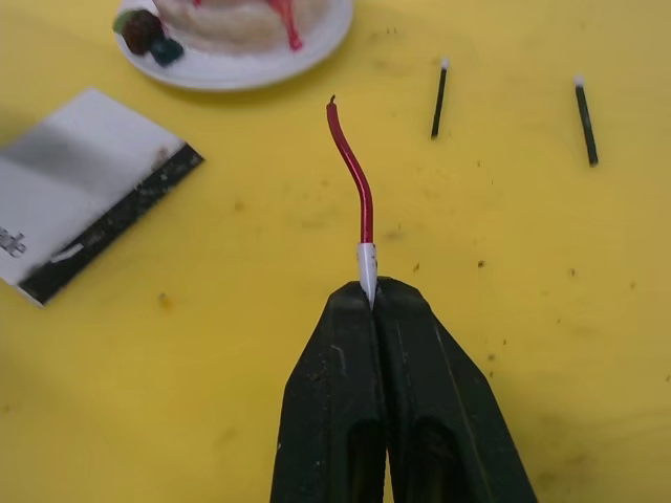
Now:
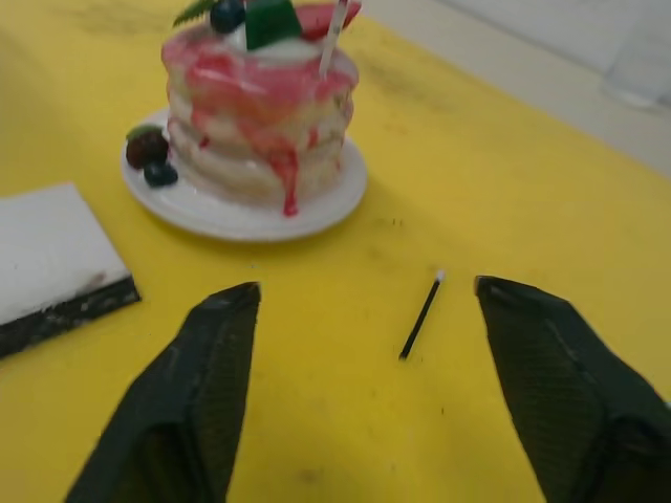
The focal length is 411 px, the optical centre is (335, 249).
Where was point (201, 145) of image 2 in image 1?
[196, 3]
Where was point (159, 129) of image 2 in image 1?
[144, 7]
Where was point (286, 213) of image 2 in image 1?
[293, 48]
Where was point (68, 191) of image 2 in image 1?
[94, 94]
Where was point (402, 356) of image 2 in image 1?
[433, 136]
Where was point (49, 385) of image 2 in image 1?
[172, 236]
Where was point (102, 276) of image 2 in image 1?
[164, 150]
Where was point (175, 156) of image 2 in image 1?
[171, 28]
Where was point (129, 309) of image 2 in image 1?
[198, 169]
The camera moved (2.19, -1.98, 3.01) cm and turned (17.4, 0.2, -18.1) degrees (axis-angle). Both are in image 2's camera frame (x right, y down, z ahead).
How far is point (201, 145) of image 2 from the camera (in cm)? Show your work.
Match in image 1: (196, 3)
Lens distortion: small
Without the rotation = (196, 3) rotated by (-17.4, -0.2, 18.1) degrees = (267, 123)
Parallax in x = 267 - 201 = 66 px
Pixels from centre = 267 - 335 = -68 px
Depth = (focal length * move right - pixels from centre * move ahead) / parallax = (411 * 2.19 - (-68) * 3.01) / 66 = (900.09 - (-204.68)) / 66 = 1104.77 / 66 = 16.7 cm
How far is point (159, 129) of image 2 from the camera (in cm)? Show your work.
Match in image 1: (144, 7)
Lens distortion: small
Without the rotation = (144, 7) rotated by (-17.4, -0.2, 18.1) degrees = (223, 112)
Parallax in x = 223 - 159 = 64 px
Pixels from centre = 223 - 335 = -112 px
Depth = (focal length * move right - pixels from centre * move ahead) / parallax = (411 * 2.19 - (-112) * 3.01) / 64 = (900.09 - (-337.12)) / 64 = 1237.21 / 64 = 19.3 cm
